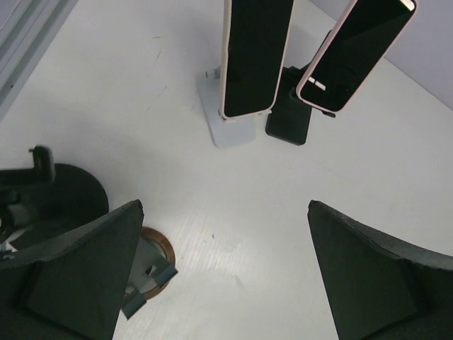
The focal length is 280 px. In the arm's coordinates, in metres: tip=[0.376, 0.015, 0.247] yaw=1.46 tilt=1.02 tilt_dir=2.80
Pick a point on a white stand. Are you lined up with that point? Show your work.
White stand: at (228, 134)
Spot straight below the gripper: (166, 202)
Error right in the image ≈ 0.087 m
Error up in the image ≈ 0.099 m
Image right, in the arm's axes = (cos(yaw), sin(yaw)) = (cos(1.46), sin(1.46)) = (0.111, 0.994)
Image up, in the arm's axes = (-sin(yaw), cos(yaw)) = (-0.994, 0.111)
Move = error right * image right + error up * image up = 0.087 * (0.111, 0.994) + 0.099 * (-0.994, 0.111) = (-0.089, 0.097) m
New position = tip + move = (0.376, 0.015) + (-0.089, 0.097) = (0.287, 0.112) m
Length of the move = sqrt((-0.089)^2 + 0.097^2) = 0.132 m
Lined up (within 0.02 m)? 0.132 >= 0.02, so no
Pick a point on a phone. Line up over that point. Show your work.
Phone: at (369, 26)
Spot straight below the gripper: (166, 202)
Error right in the image ≈ 0.202 m
Error up in the image ≈ 0.200 m
Image right, in the arm's axes = (cos(yaw), sin(yaw)) = (cos(1.46), sin(1.46)) = (0.111, 0.994)
Image up, in the arm's axes = (-sin(yaw), cos(yaw)) = (-0.994, 0.111)
Move = error right * image right + error up * image up = 0.202 * (0.111, 0.994) + 0.200 * (-0.994, 0.111) = (-0.176, 0.223) m
New position = tip + move = (0.376, 0.015) + (-0.176, 0.223) = (0.200, 0.238) m
Length of the move = sqrt((-0.176)^2 + 0.223^2) = 0.284 m
Lined up to begin with (within 0.02 m)? 0.284 >= 0.02, so no
